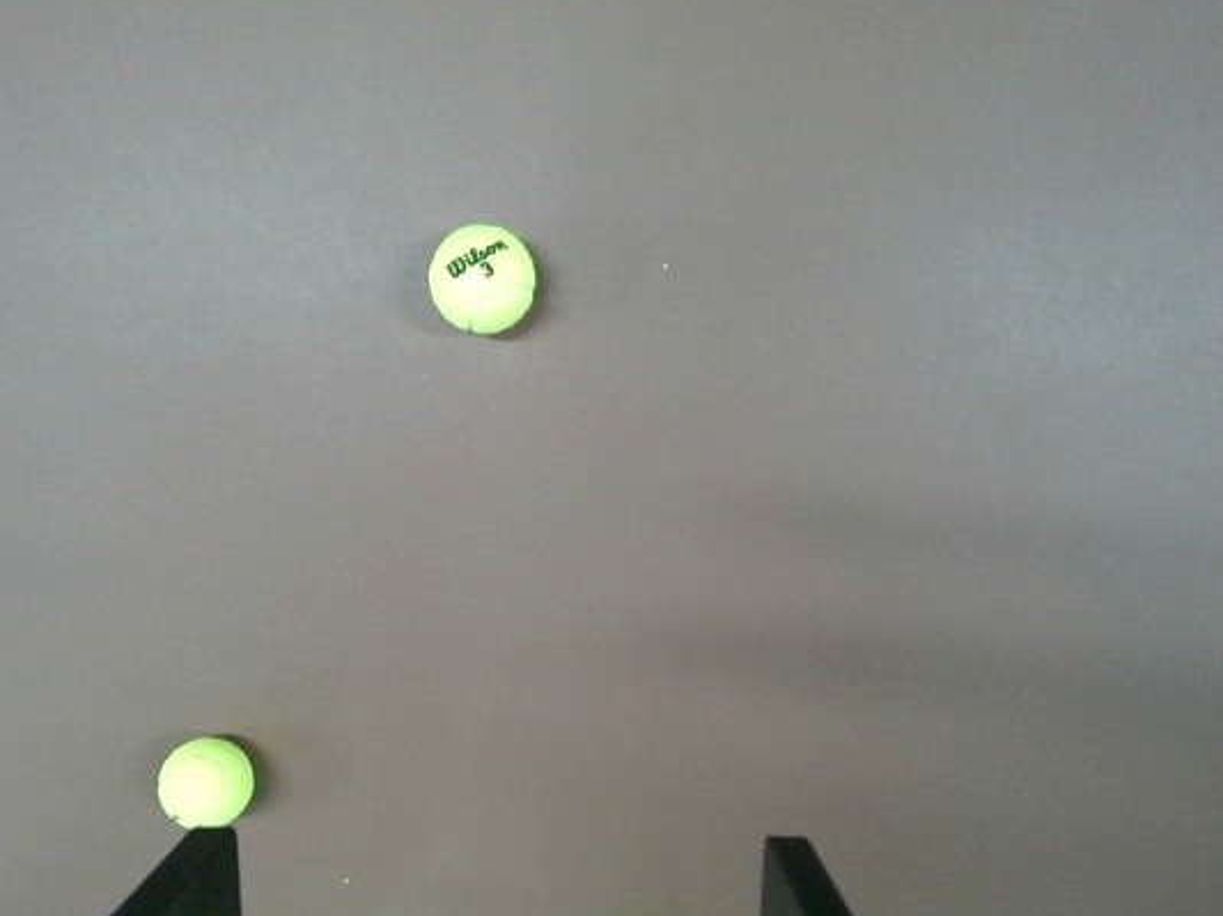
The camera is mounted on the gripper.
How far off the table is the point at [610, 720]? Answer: 0.000 metres
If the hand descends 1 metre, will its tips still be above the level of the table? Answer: no
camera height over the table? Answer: 0.635 metres
